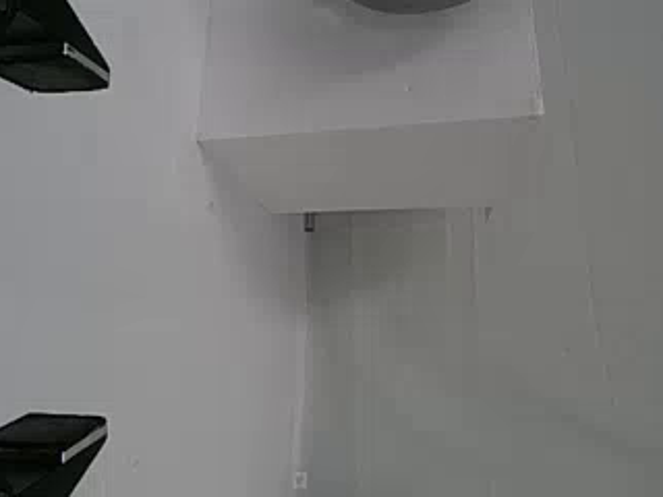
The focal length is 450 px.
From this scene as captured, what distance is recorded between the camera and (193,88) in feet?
1.76

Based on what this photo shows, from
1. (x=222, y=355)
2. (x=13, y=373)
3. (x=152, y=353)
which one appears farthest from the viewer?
(x=222, y=355)

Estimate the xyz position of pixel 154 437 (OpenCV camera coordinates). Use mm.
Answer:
(-177, 190, 439)

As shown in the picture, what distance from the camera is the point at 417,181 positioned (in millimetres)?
651

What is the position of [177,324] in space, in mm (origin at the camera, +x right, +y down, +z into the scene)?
(-169, 83, 485)

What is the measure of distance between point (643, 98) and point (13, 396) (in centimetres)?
126.5

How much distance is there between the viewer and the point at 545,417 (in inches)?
34.91

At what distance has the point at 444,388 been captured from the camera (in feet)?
3.06

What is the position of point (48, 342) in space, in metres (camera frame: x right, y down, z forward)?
(-0.203, 0.068, 0.313)

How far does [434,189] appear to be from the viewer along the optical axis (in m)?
0.69

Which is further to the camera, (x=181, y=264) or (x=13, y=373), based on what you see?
(x=181, y=264)

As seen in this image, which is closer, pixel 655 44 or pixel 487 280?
pixel 487 280

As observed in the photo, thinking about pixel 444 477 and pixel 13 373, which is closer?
pixel 13 373

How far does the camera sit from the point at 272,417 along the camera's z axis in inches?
30.96

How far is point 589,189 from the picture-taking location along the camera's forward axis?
0.99 metres

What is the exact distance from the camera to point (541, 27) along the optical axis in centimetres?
111.9

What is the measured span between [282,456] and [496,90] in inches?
28.51

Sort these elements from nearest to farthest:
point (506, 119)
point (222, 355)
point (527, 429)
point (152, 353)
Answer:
1. point (152, 353)
2. point (506, 119)
3. point (222, 355)
4. point (527, 429)

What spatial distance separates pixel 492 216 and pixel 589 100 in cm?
36.7

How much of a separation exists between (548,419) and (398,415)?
29.3 cm

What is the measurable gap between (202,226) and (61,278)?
0.23 m

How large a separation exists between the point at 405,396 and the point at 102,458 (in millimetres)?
685

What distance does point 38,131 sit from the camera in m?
0.31
